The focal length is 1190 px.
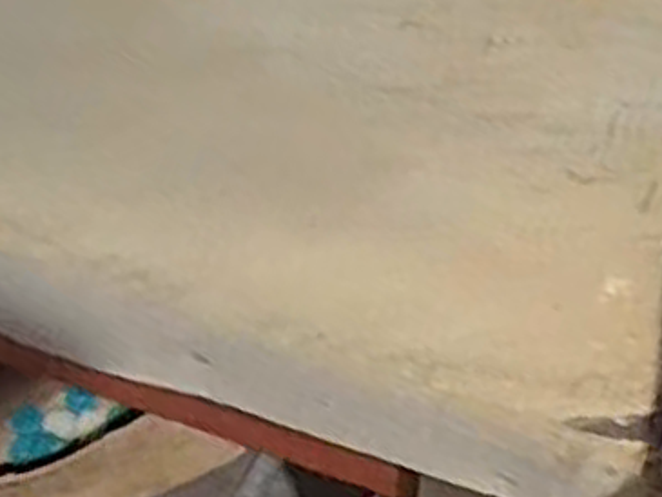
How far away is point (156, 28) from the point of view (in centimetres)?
78.8

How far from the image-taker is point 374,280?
2.156 feet

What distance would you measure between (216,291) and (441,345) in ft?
0.433

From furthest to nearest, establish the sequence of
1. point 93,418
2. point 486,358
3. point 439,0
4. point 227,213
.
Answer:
point 93,418
point 439,0
point 227,213
point 486,358

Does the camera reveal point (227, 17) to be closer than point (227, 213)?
No

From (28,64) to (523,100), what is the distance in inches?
12.69

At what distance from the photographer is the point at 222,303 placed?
669mm

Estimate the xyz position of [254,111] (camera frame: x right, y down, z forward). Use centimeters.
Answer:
(-4.8, -8.6, 74.5)

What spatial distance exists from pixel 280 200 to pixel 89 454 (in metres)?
0.509

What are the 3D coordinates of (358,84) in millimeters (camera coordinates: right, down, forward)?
(17, -104, 746)

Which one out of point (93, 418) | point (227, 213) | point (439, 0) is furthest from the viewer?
point (93, 418)

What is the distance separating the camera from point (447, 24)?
2.517 ft

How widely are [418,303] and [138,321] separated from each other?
0.159 meters

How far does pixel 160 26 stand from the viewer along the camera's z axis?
790 millimetres

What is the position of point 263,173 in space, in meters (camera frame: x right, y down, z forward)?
(-0.040, -0.045, 0.709)

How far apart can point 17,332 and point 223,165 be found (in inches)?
6.93

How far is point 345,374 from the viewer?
64.4 cm

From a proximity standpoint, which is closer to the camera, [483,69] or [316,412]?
[316,412]

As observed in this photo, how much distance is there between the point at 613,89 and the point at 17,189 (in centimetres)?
36.3

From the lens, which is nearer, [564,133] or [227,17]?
[564,133]

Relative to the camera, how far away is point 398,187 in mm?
694

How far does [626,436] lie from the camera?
23.81 inches

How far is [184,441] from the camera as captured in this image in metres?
1.167
